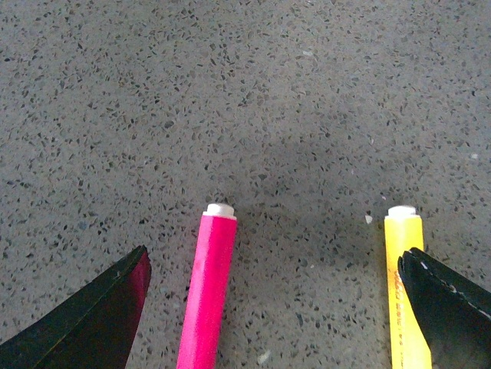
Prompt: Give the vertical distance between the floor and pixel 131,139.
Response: 0.0 in

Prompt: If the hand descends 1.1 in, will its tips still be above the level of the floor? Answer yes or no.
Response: yes

